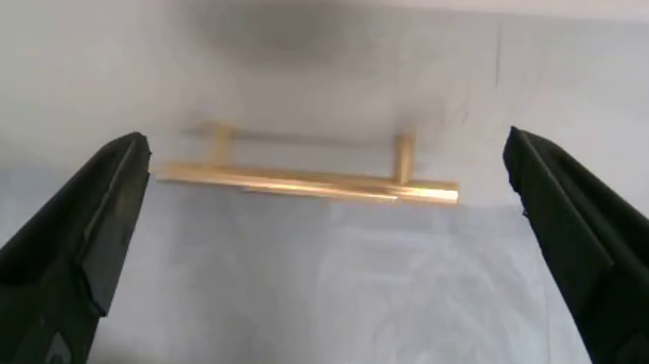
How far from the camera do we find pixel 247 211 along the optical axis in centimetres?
67.8

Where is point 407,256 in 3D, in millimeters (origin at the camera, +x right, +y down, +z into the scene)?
(112, 101, 665)

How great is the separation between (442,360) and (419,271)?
4.56 inches

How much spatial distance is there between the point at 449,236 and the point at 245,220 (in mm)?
284

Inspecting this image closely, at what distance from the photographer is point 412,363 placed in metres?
0.642

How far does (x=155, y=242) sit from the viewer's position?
666 mm

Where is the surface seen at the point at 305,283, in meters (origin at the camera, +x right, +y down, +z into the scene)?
(-0.027, 0.137, 0.656)

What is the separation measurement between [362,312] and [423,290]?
3.44 inches

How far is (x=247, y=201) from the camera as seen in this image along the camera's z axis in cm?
67.9

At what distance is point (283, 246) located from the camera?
666 millimetres

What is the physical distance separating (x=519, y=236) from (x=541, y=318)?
0.353ft

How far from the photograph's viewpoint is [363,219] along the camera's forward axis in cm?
67.5

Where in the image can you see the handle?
(311,187)

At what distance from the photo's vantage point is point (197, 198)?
67.8 cm

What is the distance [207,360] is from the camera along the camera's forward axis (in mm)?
637
